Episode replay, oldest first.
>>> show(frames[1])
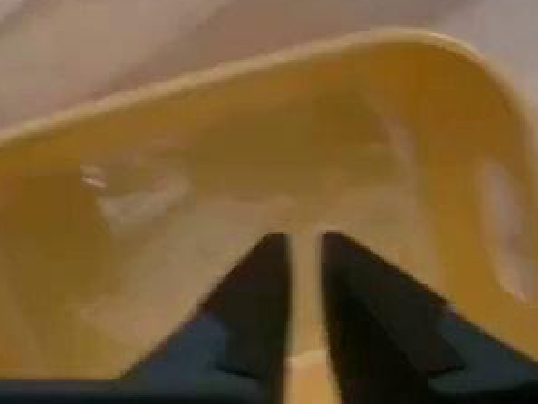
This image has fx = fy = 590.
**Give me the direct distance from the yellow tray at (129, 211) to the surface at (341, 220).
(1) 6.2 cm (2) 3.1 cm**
1

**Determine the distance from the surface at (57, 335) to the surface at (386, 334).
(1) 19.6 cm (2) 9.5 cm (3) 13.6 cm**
3

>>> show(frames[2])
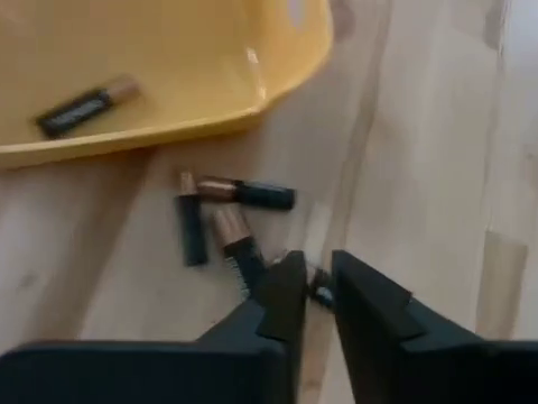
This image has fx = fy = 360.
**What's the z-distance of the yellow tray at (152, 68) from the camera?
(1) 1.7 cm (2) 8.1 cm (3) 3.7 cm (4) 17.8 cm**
4

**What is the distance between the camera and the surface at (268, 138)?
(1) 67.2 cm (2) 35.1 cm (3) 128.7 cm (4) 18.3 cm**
4

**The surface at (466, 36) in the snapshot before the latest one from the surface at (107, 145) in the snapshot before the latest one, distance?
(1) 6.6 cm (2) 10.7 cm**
2

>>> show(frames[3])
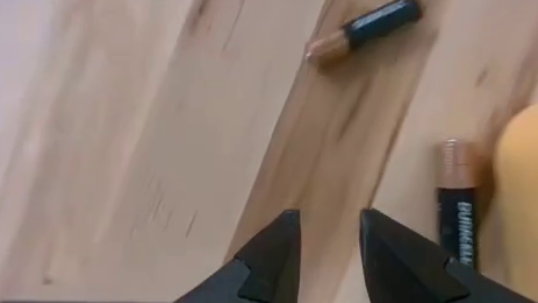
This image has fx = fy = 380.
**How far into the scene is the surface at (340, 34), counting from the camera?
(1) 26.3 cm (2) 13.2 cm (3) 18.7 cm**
2

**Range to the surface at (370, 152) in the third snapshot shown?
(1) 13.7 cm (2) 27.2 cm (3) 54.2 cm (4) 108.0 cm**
1

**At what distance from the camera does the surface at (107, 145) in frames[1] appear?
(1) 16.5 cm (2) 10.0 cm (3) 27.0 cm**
1

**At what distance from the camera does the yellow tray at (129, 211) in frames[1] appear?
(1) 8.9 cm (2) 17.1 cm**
2

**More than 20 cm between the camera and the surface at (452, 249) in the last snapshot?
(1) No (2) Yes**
1

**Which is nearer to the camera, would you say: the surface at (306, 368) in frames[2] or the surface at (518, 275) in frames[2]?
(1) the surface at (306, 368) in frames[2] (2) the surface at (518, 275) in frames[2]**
1

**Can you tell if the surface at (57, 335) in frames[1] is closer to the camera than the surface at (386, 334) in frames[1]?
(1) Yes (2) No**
2

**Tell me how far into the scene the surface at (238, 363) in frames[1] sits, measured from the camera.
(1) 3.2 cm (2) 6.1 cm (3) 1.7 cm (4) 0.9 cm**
2

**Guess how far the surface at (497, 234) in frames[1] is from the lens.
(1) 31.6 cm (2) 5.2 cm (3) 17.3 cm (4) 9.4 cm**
3

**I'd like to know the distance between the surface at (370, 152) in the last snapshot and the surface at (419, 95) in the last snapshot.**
2.8 cm.

